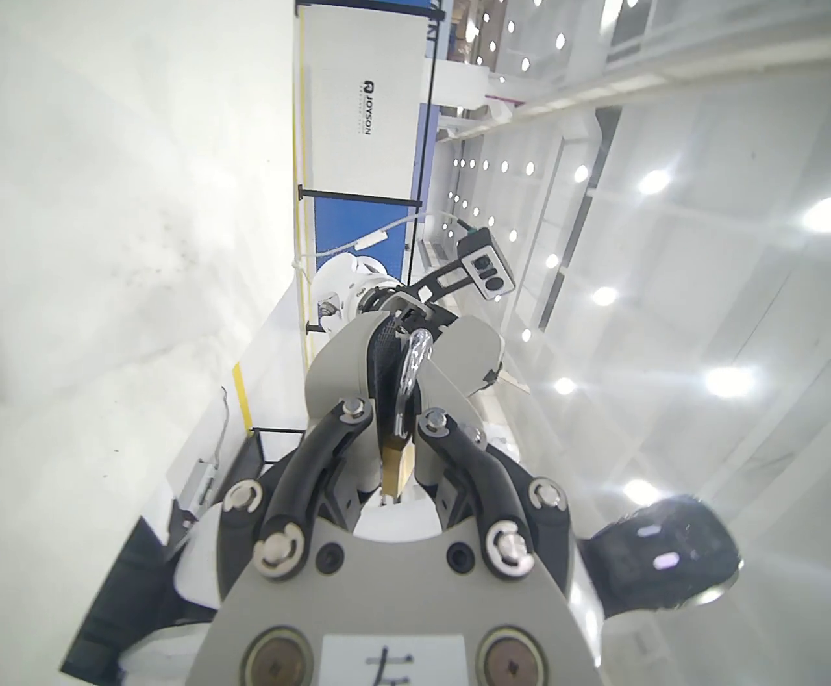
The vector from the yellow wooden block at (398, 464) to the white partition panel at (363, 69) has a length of 333.1 cm.
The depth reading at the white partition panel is 247.0 cm.
